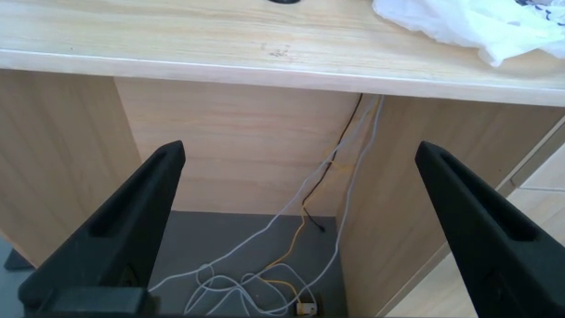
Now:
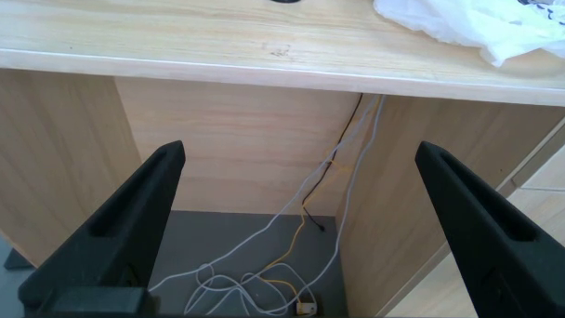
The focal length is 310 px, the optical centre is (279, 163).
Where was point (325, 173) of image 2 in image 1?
[325, 173]
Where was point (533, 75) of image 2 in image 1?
[531, 75]
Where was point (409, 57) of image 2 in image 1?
[407, 57]
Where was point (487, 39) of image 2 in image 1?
[485, 40]
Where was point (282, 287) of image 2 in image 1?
[283, 288]
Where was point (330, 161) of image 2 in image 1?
[330, 161]
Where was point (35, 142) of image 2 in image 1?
[36, 143]
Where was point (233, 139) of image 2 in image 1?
[233, 140]
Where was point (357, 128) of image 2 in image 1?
[357, 129]
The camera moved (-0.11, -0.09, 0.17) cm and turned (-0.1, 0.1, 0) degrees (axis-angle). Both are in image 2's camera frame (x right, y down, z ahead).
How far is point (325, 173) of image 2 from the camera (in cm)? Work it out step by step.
In image 1: (325, 173)
Lens distortion: small
Corrected for the turn = (325, 173) rotated by (0.1, -0.1, 0) degrees = (324, 172)
Disparity in x = 324 - 325 = -1 px, too small to triangulate
Depth by eye ≈ 109.0 cm
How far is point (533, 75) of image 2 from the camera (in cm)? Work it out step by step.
In image 1: (531, 75)
Lens distortion: small
Corrected for the turn = (531, 75) rotated by (0.1, -0.1, 0) degrees = (530, 75)
Disparity in x = 530 - 533 = -3 px, too small to triangulate
Depth by eye ≈ 30.1 cm
